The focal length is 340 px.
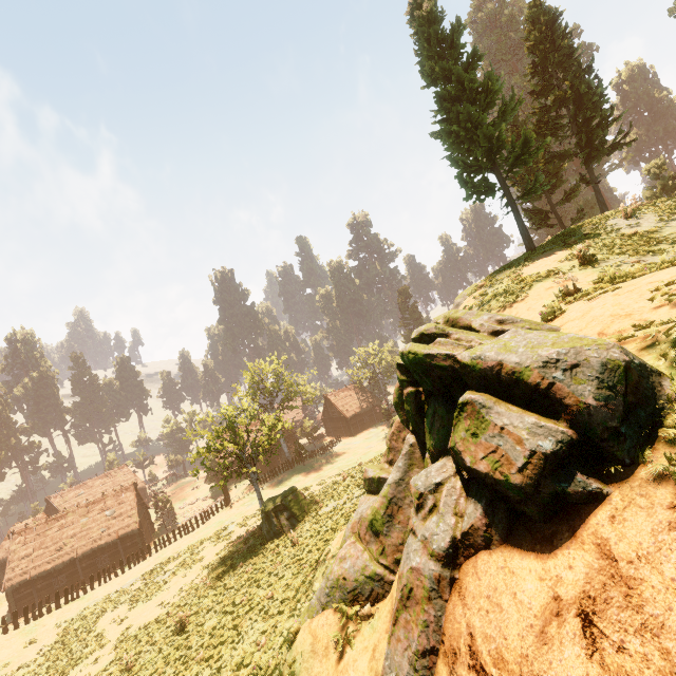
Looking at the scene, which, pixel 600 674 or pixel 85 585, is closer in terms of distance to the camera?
pixel 600 674

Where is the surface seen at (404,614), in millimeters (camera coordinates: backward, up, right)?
(-5355, -4376, 1046)

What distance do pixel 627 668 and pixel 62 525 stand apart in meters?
53.7

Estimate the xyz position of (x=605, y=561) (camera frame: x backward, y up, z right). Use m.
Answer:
(-3.57, -2.36, 2.83)

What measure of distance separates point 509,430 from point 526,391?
2.03 feet

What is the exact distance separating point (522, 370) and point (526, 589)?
8.71 ft

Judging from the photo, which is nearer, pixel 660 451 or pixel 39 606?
pixel 660 451

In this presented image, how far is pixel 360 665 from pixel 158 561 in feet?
109

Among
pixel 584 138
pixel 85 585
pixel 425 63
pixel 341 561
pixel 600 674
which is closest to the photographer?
pixel 600 674

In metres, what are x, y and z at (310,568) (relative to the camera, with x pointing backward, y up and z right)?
(-13.38, -9.14, -1.11)

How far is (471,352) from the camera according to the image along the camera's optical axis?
5633mm

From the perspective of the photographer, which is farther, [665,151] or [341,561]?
[665,151]

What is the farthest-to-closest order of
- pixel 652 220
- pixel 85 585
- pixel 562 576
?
pixel 85 585 > pixel 652 220 > pixel 562 576

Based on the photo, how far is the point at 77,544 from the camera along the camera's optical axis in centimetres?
3781

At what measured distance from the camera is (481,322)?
28.0 ft

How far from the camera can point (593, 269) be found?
12391 mm

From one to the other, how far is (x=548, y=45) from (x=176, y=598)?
44.8 metres

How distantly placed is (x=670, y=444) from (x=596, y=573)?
65.9 inches

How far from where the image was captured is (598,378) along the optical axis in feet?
13.6

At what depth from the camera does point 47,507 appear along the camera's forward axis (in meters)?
53.4

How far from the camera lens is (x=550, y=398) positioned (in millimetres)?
4371

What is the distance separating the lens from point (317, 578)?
40.7 ft

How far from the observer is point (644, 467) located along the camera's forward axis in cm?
386
